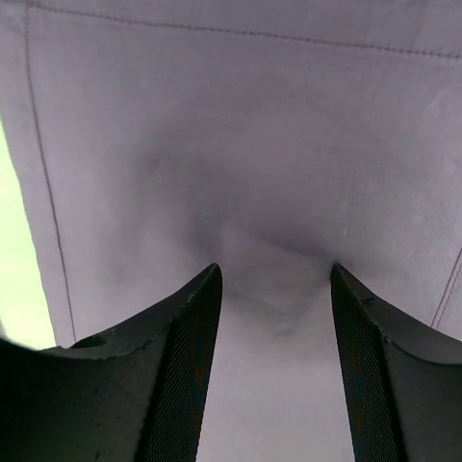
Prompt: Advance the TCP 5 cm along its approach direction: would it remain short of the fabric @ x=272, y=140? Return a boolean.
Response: false

